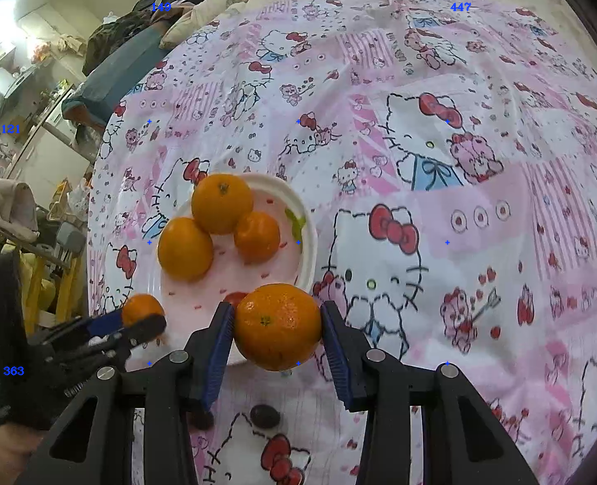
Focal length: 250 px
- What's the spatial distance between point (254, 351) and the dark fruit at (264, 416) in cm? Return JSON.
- {"result_cm": 11.6}
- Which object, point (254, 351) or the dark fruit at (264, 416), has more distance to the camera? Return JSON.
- {"result": "dark fruit at (264, 416)"}
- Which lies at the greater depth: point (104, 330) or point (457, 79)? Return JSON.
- {"result": "point (457, 79)"}
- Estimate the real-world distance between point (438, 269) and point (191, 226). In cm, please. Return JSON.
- {"result_cm": 22.2}
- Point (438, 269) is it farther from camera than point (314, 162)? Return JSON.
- {"result": false}
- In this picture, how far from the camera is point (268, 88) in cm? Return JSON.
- {"result_cm": 31.8}
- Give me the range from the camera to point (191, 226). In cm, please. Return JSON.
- {"result_cm": 23.1}
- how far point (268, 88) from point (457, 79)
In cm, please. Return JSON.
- {"result_cm": 26.0}
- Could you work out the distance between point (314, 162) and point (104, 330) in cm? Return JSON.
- {"result_cm": 26.8}
